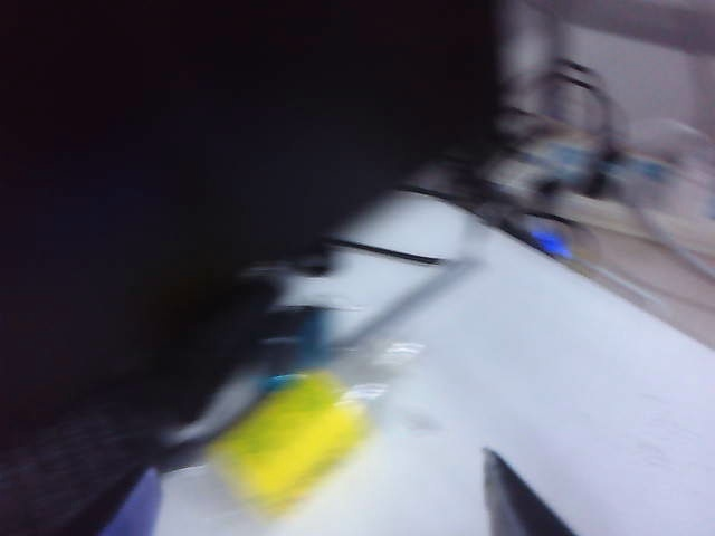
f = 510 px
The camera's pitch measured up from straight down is 44 degrees.
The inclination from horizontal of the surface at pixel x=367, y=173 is 89 degrees.
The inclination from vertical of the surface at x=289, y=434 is 80 degrees.
